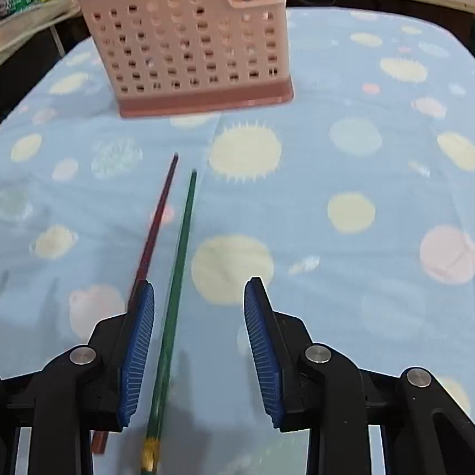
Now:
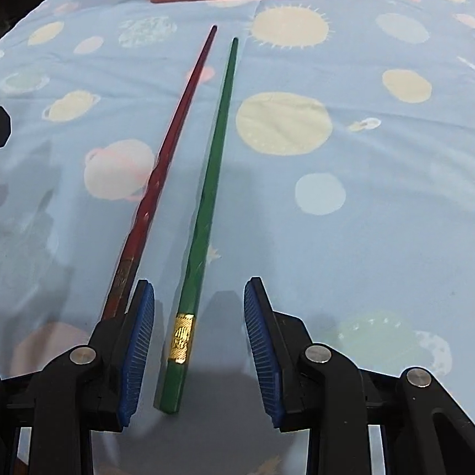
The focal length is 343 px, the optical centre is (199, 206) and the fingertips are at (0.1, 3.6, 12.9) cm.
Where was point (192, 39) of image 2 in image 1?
[156, 170]
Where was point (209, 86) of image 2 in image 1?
[170, 229]
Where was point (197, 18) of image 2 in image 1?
[161, 142]
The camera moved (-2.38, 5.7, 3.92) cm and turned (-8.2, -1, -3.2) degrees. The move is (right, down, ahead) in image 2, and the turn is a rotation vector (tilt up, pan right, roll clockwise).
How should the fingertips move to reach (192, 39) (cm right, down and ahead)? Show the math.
Same point in image 1: (156, 170)
Lens distortion: too large to triangulate
Depth by eye ≈ 24.6 cm
Right of the camera ≈ -0.5 cm
Down from the camera ≈ -13.1 cm
Offset = (right, down, depth) - fingertips = (-0.5, -13.1, 24.6) - (0.1, 3.6, 12.9) = (-0.6, -16.7, 11.7) cm
Between the fingers? no
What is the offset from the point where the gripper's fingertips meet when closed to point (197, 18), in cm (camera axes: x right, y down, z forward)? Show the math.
Same point in image 1: (161, 142)
Lens distortion: too large to triangulate
Depth by eye ≈ 26.6 cm
Right of the camera ≈ -0.1 cm
Down from the camera ≈ -16.3 cm
Offset = (right, down, depth) - fingertips = (-0.1, -16.3, 26.6) - (0.1, 3.6, 12.9) = (-0.2, -19.9, 13.7) cm
Between the fingers? no
